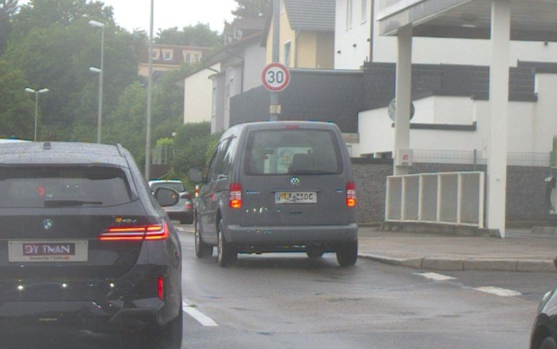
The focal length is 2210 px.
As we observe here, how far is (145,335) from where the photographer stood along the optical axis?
14.3 m

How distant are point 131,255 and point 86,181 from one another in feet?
1.88

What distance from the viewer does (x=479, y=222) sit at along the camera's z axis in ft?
138

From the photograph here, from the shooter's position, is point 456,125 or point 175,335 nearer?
point 175,335

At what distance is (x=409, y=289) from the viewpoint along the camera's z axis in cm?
2316

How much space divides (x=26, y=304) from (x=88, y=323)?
0.42 m

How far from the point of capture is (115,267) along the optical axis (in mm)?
14390

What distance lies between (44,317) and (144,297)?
0.67m

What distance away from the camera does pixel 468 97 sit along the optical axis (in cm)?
5979

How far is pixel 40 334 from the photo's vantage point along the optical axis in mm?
14310

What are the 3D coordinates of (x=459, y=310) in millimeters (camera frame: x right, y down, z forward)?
(1616, 1204, 19899)

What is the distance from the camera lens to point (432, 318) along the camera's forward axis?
19.3 meters

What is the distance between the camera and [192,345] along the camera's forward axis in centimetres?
1444

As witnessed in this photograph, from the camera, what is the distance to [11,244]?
14.3 meters

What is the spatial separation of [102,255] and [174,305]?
59cm

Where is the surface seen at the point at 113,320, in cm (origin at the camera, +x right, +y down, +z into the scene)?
(-107, 94, 1431)

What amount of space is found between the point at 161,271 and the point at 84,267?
19.4 inches

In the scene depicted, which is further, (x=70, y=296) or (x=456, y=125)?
(x=456, y=125)

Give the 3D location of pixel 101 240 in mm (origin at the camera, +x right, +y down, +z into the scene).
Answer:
(-1141, 424, 14248)

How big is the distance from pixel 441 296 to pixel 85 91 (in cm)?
823
